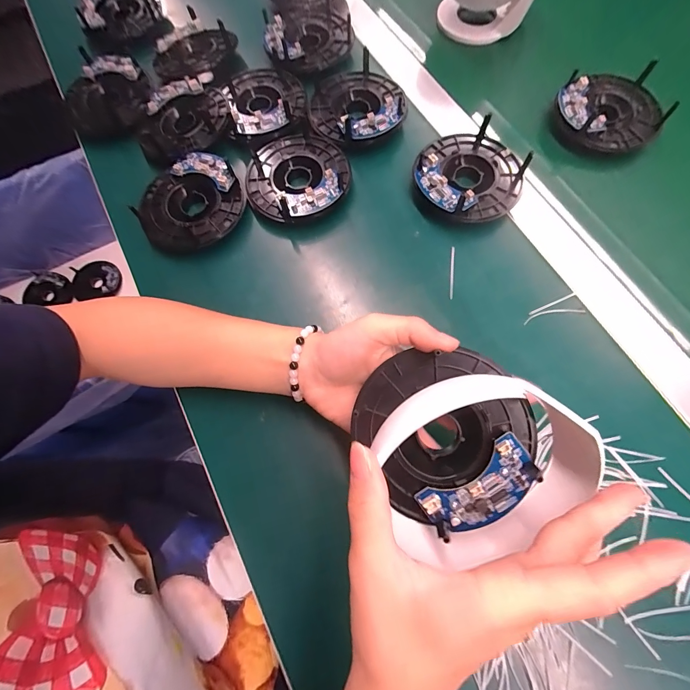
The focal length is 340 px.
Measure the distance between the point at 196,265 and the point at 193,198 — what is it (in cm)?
6.7

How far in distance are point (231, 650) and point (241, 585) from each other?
45 millimetres

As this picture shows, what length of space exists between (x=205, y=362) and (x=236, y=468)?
9.8 centimetres

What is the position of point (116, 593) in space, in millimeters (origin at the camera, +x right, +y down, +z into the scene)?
(-146, 159, 217)

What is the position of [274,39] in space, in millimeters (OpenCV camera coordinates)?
(-81, -351, 388)

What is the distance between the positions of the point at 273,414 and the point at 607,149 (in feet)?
1.359

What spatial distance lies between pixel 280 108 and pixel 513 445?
0.369 metres

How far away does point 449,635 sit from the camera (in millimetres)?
127

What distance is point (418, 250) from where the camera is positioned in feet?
1.037

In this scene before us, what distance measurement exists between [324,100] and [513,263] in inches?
10.35

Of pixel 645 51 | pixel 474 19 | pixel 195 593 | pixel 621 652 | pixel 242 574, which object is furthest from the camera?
pixel 645 51

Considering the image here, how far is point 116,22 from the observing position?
420mm

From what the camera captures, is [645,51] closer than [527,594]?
No

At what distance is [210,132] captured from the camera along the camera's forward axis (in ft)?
1.139

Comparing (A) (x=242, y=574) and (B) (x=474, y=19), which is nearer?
(A) (x=242, y=574)

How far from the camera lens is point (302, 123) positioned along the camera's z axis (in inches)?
13.93

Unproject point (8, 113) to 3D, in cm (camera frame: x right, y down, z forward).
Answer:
(-65.8, -45.4, 66.3)

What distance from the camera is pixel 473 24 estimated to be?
0.421 metres

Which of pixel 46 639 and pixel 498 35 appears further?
pixel 498 35

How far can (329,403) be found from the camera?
0.227m

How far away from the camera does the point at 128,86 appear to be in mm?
376

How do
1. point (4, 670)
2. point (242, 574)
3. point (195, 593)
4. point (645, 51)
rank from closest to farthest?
point (4, 670), point (195, 593), point (242, 574), point (645, 51)

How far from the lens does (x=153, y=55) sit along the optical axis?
39.3 cm
